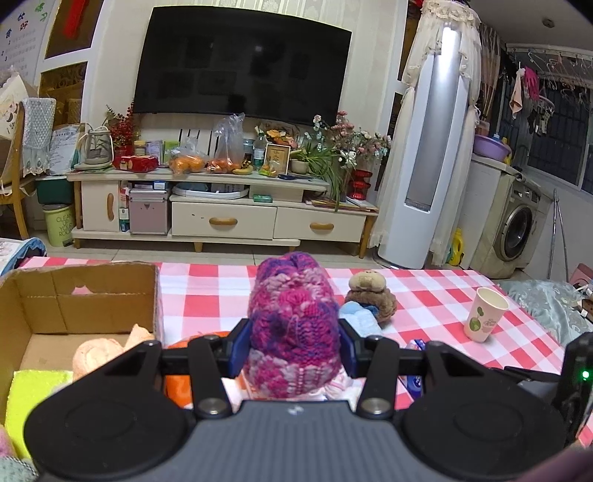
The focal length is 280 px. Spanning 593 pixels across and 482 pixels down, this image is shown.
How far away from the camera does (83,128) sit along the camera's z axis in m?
1.10

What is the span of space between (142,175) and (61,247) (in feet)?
2.24

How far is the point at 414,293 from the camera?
523 millimetres

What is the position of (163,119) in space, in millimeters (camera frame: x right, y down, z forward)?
(-728, -773, 1260)

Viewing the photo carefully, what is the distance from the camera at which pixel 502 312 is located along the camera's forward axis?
36.6 cm

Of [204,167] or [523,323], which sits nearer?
[523,323]

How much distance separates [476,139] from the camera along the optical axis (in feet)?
5.01

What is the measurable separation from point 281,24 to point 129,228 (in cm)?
137.3

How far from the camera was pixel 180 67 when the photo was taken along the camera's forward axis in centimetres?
111.0

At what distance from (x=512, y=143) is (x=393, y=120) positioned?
4.543ft

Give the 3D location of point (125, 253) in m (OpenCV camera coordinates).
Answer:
(-0.859, -0.030, 1.215)

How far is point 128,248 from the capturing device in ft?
4.13

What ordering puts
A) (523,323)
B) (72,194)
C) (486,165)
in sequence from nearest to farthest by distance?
(523,323) < (72,194) < (486,165)

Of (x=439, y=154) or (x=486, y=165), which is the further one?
(x=486, y=165)

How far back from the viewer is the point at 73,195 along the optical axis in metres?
1.10

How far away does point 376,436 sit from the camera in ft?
0.17

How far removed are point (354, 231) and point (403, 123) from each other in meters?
0.69
